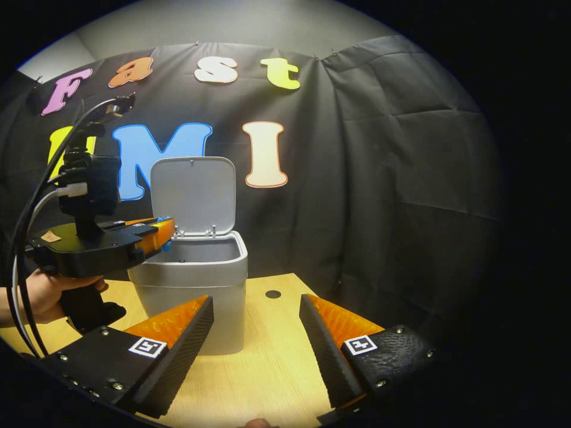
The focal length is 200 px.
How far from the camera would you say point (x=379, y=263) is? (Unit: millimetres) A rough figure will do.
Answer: 699 millimeters
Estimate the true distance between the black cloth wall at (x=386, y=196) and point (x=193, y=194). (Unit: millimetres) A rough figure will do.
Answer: 669 millimeters
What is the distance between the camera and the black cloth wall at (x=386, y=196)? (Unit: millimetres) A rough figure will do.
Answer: 666 millimeters
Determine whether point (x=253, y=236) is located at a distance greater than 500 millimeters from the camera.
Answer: Yep
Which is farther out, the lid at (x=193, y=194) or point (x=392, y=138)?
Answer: Point (x=392, y=138)
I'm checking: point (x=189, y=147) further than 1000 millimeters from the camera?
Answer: Nope
